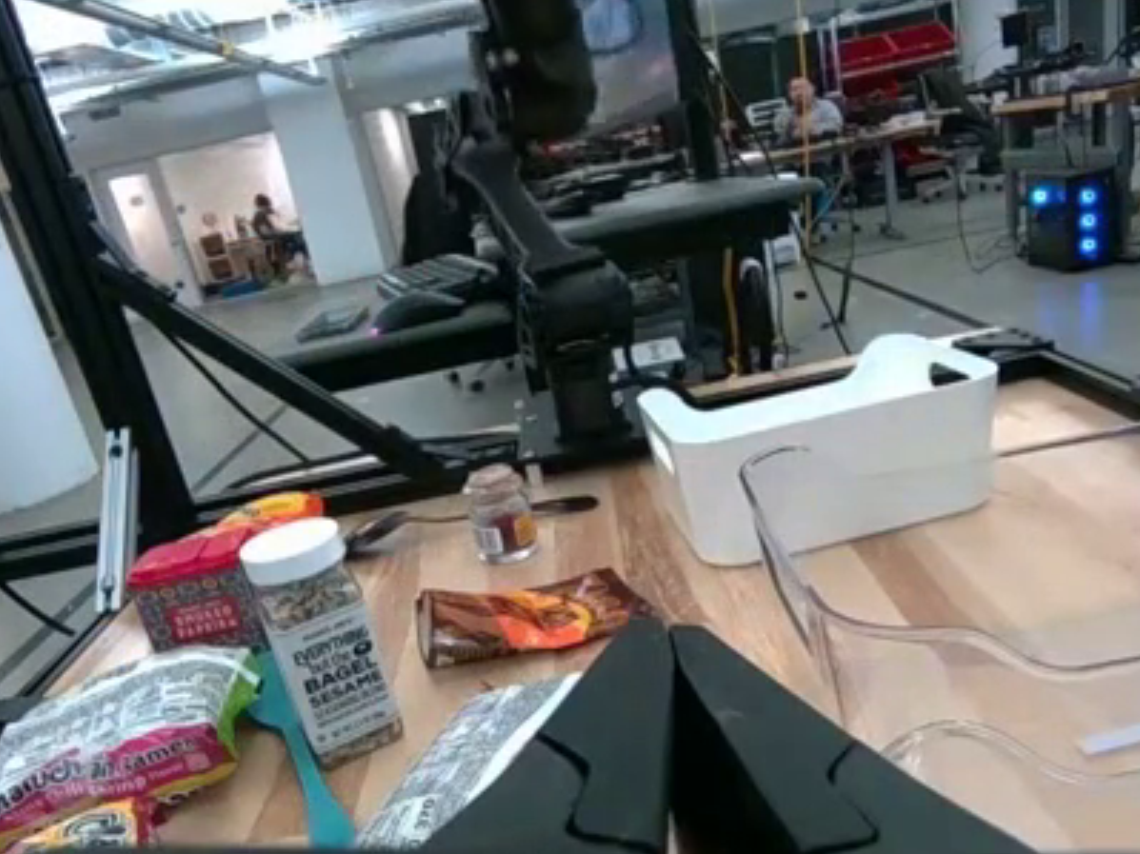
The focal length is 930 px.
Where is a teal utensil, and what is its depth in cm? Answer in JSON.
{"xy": [287, 724], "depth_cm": 46.7}
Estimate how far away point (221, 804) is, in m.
0.422
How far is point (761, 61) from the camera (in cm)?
472.2
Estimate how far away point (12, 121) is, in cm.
66.5
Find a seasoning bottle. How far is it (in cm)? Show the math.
Pixel: (307, 589)
Edge pixels: (284, 527), (359, 752)
Span in pixels = sqrt((359 - 284)**2 + (752 - 527)**2) = 237 px
True span ~ 11.3 cm
Distance from the camera = focal length * true span / span in pixels = 930 * 11.3 / 237 = 44.3 cm
